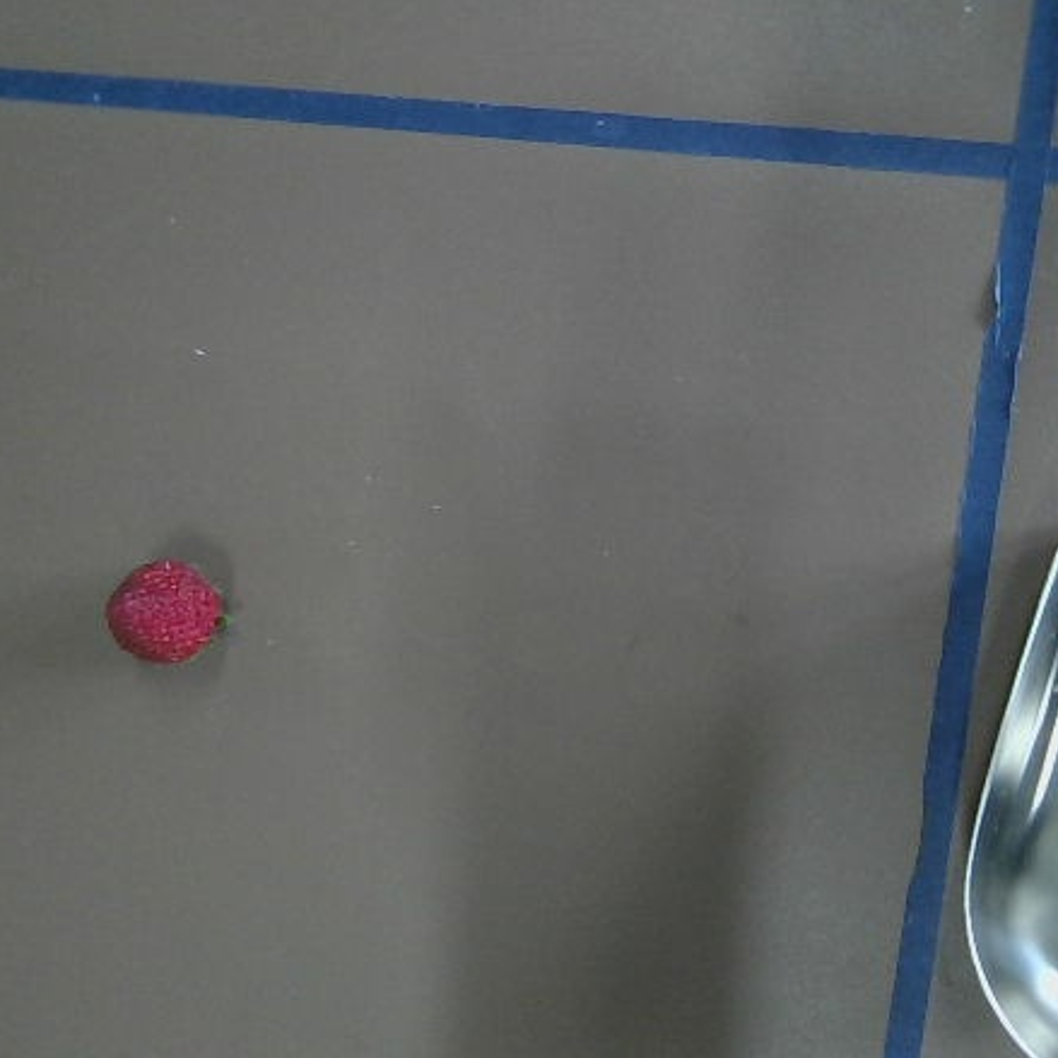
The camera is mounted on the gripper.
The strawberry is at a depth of 0.323 metres.
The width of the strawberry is 0.029 metres.
